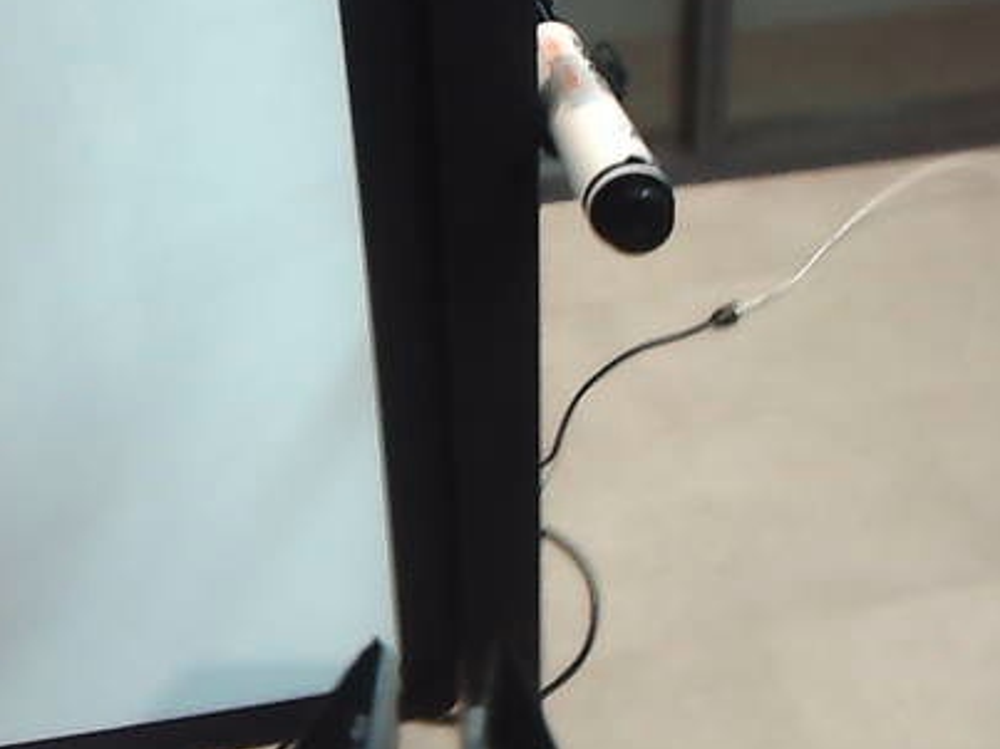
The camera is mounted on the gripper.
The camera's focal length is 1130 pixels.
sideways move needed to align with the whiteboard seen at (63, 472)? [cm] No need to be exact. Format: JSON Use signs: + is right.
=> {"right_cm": -10}
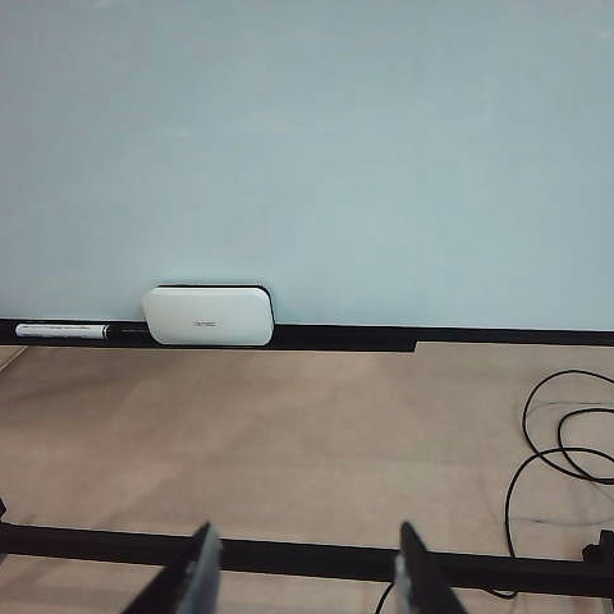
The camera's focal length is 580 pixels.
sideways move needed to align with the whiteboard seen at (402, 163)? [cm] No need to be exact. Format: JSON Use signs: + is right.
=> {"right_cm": 3}
